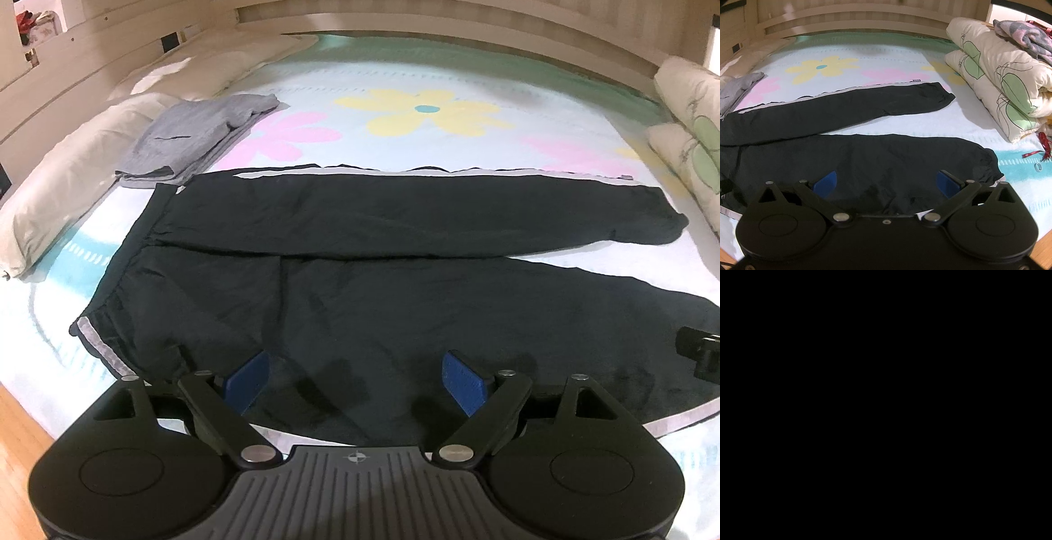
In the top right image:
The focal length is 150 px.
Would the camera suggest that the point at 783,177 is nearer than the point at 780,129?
Yes

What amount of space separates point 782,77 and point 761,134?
35.4cm

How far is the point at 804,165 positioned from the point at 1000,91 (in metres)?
0.557

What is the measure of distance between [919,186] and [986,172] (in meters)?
0.143

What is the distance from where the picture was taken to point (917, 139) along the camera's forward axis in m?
0.301

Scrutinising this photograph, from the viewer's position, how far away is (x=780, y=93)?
1.355 ft

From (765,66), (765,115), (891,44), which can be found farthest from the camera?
(891,44)

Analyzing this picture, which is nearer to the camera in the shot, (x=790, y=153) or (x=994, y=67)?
(x=790, y=153)

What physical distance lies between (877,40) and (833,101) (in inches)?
28.90

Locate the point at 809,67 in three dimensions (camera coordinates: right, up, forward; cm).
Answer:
(-34.2, 30.7, 54.9)

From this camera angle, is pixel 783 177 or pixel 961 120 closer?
pixel 783 177

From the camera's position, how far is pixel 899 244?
0.044 metres

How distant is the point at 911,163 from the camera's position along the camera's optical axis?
0.266m

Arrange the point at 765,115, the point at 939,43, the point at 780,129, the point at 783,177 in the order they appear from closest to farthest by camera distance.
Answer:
the point at 783,177
the point at 780,129
the point at 765,115
the point at 939,43

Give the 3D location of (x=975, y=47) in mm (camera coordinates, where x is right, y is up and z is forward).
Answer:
(304, 325, 413)

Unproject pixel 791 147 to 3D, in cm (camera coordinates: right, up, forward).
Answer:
(-18.5, -1.6, 25.2)

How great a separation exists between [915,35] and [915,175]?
1.145 metres

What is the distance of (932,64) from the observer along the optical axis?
662 mm

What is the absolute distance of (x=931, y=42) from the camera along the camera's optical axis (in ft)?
3.128

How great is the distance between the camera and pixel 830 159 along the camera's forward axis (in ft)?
0.834

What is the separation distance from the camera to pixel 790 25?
0.801 metres

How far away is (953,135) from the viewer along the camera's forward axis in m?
0.347

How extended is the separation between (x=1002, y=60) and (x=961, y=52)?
260 mm
